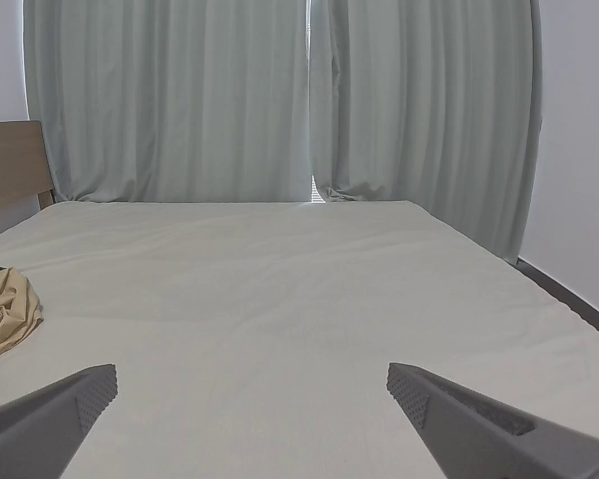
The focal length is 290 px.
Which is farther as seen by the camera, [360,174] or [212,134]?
[360,174]

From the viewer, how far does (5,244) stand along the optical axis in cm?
74.8

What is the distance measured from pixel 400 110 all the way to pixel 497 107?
592 mm

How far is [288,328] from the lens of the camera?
1.807 feet

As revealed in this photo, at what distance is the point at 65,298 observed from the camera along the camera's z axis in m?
0.549

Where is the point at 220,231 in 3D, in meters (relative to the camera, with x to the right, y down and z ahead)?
(-0.281, -0.028, 1.021)

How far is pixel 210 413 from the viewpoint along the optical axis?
1.183ft

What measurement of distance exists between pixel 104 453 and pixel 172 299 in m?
0.368

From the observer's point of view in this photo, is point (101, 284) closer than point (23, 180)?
Yes

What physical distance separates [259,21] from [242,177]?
0.761 m

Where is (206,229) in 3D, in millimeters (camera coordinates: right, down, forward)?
(-342, -37, 1037)

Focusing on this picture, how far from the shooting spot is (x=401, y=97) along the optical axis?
1337 millimetres

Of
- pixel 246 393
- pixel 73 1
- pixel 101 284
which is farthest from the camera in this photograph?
pixel 73 1

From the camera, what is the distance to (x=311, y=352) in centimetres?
49.2

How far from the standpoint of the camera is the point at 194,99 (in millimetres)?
1242

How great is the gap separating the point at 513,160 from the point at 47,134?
258.9 centimetres

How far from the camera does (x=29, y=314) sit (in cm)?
43.5

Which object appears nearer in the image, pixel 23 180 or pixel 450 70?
pixel 23 180

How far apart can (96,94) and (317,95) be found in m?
1.109

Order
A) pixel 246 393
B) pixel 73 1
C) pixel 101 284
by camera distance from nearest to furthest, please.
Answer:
pixel 246 393 → pixel 101 284 → pixel 73 1

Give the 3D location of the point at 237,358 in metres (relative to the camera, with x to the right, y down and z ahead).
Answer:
(-0.099, 0.201, 0.466)

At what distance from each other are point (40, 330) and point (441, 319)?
835mm

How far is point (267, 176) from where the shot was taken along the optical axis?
4.721ft
